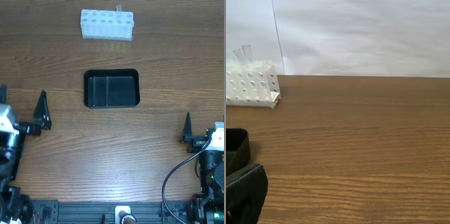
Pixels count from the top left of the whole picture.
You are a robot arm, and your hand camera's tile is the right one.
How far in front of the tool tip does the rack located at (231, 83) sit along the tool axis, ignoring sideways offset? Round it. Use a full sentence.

For the fingertips to be even with the rack located at (231, 83), the arm must advance 33 cm.

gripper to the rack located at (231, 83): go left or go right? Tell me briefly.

The rack located at (231, 83) lies to the gripper's left.

